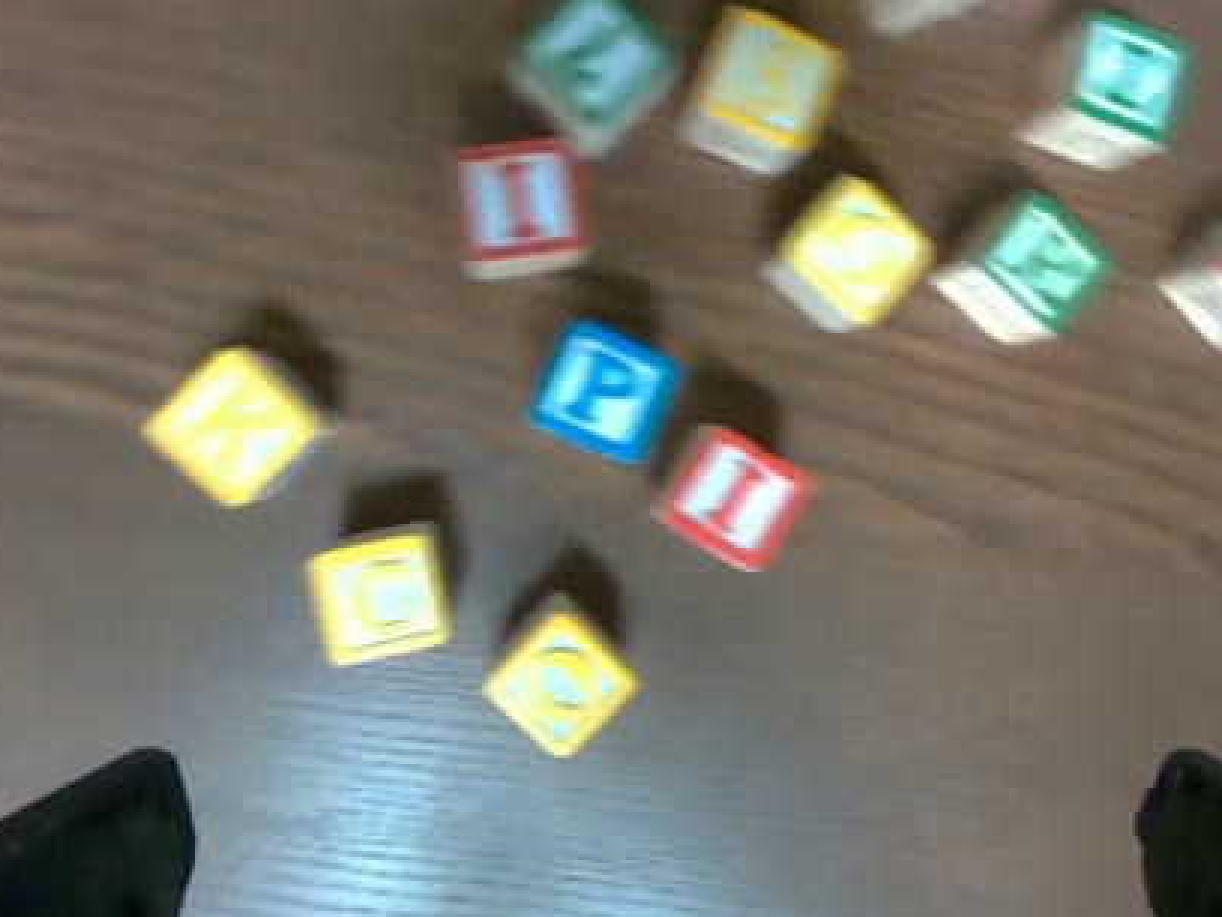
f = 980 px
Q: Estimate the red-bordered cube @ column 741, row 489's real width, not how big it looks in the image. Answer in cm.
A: 3.4
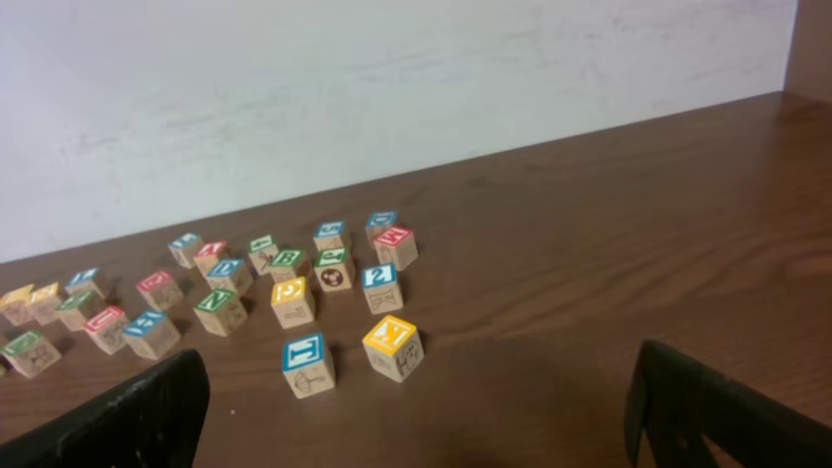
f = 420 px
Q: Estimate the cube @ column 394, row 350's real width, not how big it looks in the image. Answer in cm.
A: 4.1
